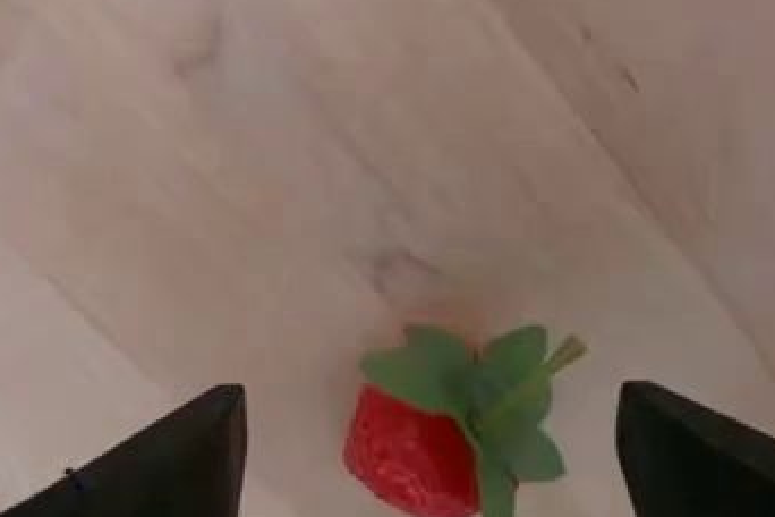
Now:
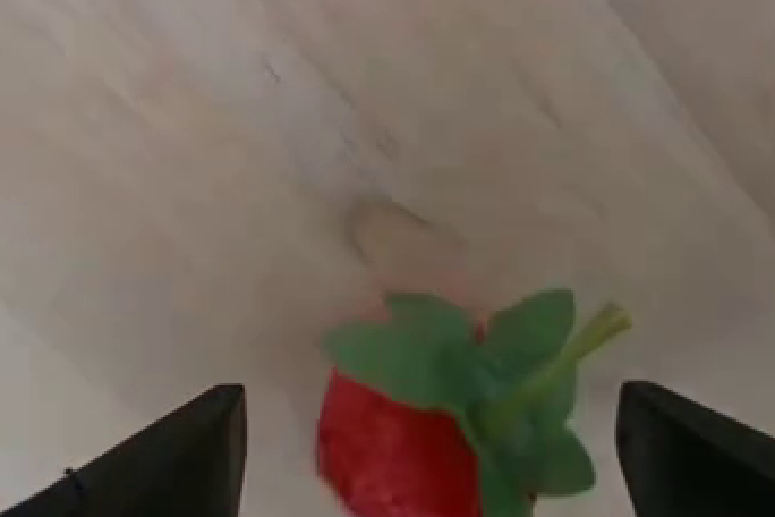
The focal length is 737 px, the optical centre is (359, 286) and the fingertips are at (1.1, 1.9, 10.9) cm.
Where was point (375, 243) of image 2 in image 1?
[396, 286]
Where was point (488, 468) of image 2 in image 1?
[482, 459]
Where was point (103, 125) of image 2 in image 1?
[185, 195]
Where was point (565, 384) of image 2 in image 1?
[540, 395]
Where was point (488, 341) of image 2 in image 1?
[482, 364]
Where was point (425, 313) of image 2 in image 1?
[436, 344]
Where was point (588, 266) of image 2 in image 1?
[558, 303]
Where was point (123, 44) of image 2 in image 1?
[205, 135]
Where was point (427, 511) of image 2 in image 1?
[436, 491]
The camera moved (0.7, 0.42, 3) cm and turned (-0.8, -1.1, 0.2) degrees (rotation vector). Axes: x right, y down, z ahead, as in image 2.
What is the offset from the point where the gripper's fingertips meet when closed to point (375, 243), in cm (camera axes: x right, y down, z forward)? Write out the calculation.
Same point in image 1: (396, 286)
Lens distortion: small
With the camera's turn undone = (396, 286) rotated by (0.8, 1.1, -0.2) degrees = (410, 276)
Disparity in x = 410 - 375 = 35 px
Pixels from centre = 410 - 359 = 51 px
Depth = (focal length × move right - pixels from centre × move ahead) / disparity = (737 × 0.7 - 51 × 3) / 35 = (515.9 - 153) / 35 = 362.9 / 35 = 10.4 cm
Right of the camera = (x - centre x) × depth / focal length = (375 - 359) × 10.4 / 737 = 0.2 cm
Down from the camera = (y - centre y) × depth / focal length = (243 - 286) × 10.4 / 737 = -0.6 cm
Offset = (right, down, depth) - fingertips = (0.2, -0.6, 10.4) - (1.1, 1.9, 10.9) = (-0.9, -2.5, -0.5) cm
Between the fingers? no
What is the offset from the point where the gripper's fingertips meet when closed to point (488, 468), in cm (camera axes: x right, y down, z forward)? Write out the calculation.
Same point in image 1: (482, 459)
Lens distortion: small, but the point shifts too little to triangulate reliably
Estimated depth ≈ 9.1 cm
Right of the camera = (x - centre x) × depth / focal length = (488 - 359) × 9.1 / 737 = 1.6 cm
Down from the camera = (y - centre y) × depth / focal length = (468 - 286) × 9.1 / 737 = 2.2 cm
Offset = (right, down, depth) - fingertips = (1.6, 2.2, 9.1) - (1.1, 1.9, 10.9) = (0.5, 0.3, -1.8) cm
Between the fingers? yes
